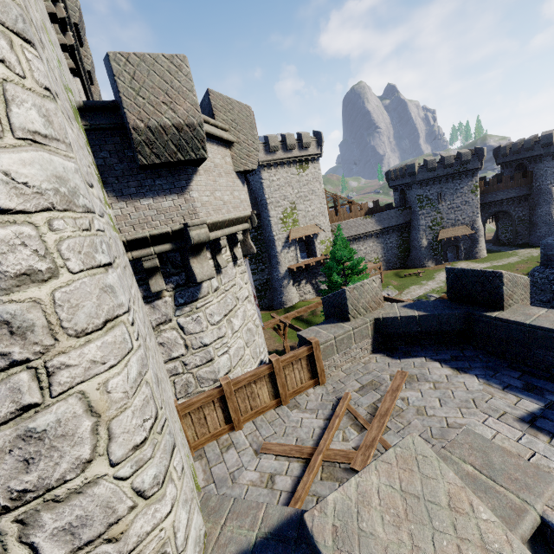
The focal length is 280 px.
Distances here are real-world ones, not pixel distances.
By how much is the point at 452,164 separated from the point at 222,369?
49.2m

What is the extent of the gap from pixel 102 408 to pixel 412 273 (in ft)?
157

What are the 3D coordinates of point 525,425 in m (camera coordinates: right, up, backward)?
(4.29, -2.56, -4.78)

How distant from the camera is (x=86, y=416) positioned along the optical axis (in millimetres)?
2031

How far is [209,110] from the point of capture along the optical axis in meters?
8.02

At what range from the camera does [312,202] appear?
40.2m

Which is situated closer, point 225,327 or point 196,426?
point 196,426

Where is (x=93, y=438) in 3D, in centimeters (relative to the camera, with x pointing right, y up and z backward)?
(-137, -120, -206)

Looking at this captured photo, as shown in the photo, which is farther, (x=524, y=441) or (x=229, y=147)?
(x=229, y=147)

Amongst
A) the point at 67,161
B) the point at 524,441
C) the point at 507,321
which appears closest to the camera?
the point at 67,161

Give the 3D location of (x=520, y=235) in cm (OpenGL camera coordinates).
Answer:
(4280, 722, -4866)

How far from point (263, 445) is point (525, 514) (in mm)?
3971

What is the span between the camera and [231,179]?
8.06 m

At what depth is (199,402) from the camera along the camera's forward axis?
5.62 meters

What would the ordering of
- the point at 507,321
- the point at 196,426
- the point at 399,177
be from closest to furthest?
the point at 196,426
the point at 507,321
the point at 399,177

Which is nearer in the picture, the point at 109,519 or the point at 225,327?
the point at 109,519

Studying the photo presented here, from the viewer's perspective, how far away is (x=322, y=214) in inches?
1622

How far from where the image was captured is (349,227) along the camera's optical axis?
45219 mm

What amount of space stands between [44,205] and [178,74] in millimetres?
4698

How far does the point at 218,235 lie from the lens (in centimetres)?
721

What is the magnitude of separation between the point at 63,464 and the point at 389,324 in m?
7.29

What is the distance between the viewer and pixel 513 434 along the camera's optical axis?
11.8ft

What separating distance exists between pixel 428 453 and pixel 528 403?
425cm
